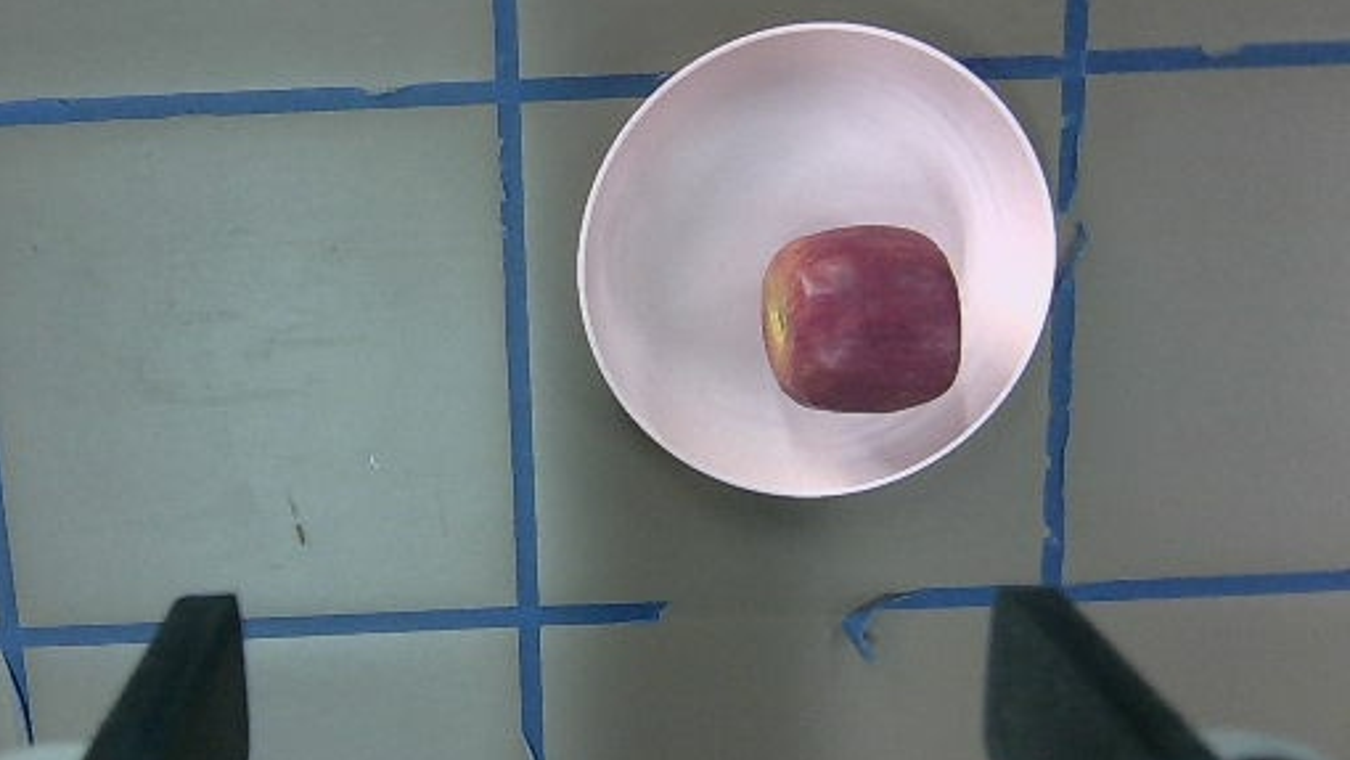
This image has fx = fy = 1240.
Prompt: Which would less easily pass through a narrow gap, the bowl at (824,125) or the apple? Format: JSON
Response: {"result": "the bowl"}

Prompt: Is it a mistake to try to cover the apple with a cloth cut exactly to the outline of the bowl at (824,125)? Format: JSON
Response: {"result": "no"}

